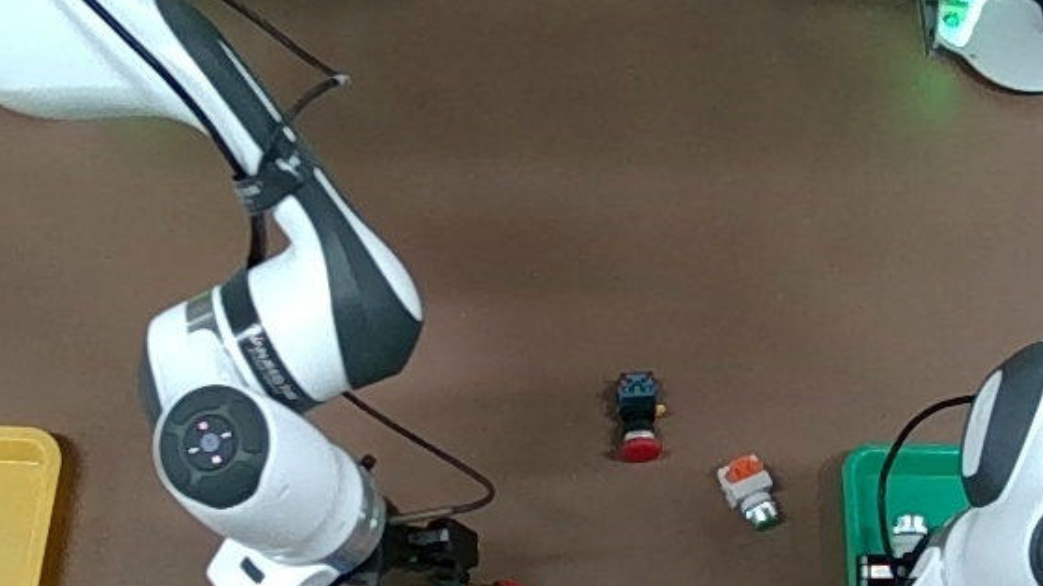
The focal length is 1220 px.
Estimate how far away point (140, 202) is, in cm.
123.8
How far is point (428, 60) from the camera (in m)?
1.28
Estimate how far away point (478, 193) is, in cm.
122.8
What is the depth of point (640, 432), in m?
1.11
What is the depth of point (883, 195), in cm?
122.6
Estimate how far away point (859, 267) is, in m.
1.20
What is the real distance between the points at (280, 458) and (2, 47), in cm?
26.5
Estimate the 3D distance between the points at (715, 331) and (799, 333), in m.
0.08
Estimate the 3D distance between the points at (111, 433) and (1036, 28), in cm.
98.0
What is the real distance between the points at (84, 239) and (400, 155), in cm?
32.9
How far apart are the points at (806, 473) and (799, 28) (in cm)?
50.7
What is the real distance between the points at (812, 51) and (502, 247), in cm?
40.3
